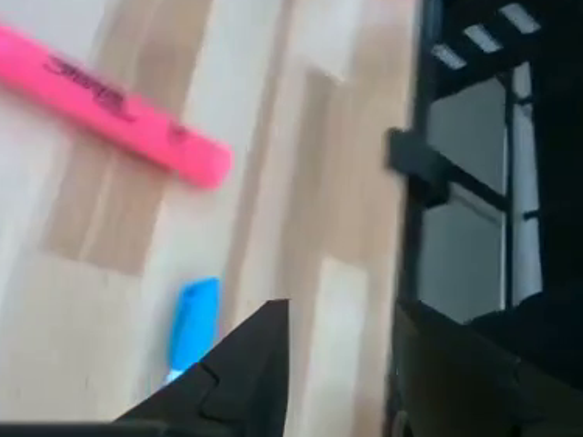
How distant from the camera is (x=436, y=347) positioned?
8.1 cm

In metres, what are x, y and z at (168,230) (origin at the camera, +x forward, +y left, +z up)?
(0.205, 0.050, -0.005)

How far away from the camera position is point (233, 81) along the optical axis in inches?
9.47

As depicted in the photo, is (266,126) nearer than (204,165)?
No

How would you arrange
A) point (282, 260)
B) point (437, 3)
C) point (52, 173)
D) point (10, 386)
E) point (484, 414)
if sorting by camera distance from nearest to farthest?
point (484, 414) → point (10, 386) → point (52, 173) → point (282, 260) → point (437, 3)

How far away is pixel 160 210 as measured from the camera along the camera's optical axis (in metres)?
0.20

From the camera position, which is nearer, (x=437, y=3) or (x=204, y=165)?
(x=204, y=165)

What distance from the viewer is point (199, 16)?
0.24m

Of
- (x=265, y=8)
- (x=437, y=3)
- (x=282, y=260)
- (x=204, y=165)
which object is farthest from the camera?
(x=437, y=3)

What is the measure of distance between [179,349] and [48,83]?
106mm

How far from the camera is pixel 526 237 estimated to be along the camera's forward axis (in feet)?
6.59

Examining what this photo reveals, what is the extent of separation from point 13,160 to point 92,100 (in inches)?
1.35

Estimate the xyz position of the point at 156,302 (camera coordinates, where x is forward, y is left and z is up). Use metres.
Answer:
(0.195, 0.052, -0.033)

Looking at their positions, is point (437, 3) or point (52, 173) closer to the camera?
point (52, 173)

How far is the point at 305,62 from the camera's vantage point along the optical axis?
27.2 centimetres

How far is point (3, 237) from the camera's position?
6.62 inches

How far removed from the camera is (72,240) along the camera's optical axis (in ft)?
0.59

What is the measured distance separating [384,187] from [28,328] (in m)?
0.20

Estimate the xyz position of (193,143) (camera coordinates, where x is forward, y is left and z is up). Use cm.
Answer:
(20.3, 3.9, 3.0)

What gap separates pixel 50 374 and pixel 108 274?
39 millimetres

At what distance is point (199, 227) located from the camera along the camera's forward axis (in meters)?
0.21

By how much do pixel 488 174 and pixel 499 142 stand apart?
202mm

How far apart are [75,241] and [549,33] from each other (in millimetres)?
515
